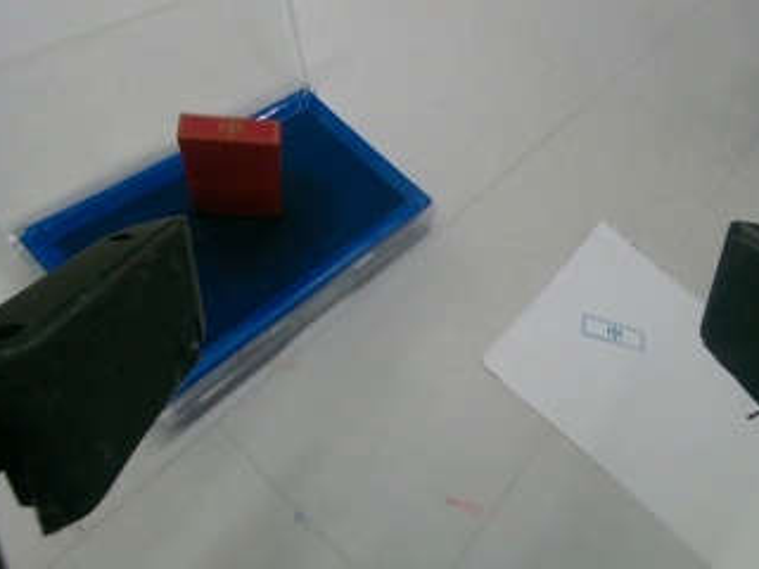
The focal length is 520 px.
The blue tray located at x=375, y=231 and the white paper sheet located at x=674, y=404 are 6 in apart.
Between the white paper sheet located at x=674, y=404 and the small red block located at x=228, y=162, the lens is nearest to the small red block.
